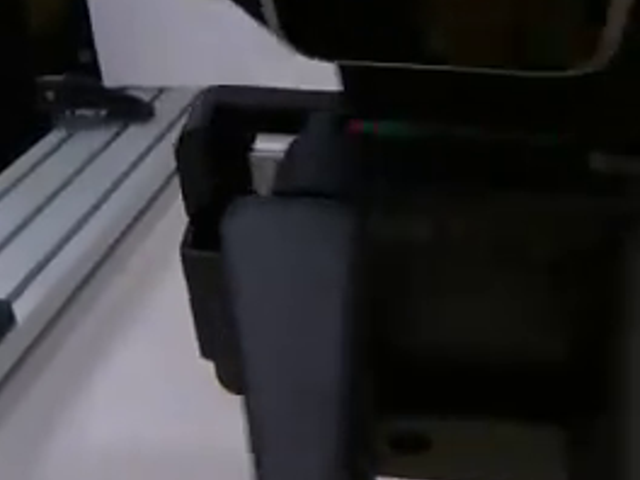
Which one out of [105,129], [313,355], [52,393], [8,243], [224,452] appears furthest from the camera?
[105,129]

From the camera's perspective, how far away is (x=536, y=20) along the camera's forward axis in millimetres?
114

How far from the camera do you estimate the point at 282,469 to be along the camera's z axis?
0.118 meters

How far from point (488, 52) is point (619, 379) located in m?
0.046

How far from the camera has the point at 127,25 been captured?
931 mm

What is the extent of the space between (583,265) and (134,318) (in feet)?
1.689

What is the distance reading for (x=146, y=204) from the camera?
0.747 metres

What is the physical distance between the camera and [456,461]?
17.0 centimetres

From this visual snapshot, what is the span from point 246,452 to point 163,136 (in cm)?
40.6

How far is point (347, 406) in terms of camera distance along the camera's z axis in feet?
0.402

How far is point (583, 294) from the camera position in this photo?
0.144 meters

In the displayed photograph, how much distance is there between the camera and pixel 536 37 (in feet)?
0.384

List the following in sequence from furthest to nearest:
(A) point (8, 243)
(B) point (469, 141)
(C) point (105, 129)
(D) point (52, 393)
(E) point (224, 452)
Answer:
(C) point (105, 129) > (A) point (8, 243) > (D) point (52, 393) > (E) point (224, 452) > (B) point (469, 141)

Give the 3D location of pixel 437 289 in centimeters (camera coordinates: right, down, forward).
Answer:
(1.9, 0.8, 14.8)

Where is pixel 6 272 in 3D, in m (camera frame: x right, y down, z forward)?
(-0.200, 0.021, 0.634)

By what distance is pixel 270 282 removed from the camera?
0.431 ft

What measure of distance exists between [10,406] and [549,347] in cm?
45.4

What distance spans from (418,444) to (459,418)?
12 millimetres

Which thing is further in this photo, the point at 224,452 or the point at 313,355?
the point at 224,452

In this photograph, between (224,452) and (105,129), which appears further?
(105,129)

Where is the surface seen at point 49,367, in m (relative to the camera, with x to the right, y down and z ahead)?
(-0.159, 0.076, 0.585)

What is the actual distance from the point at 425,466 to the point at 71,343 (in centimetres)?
46.9

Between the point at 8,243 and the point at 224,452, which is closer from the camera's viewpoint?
the point at 224,452
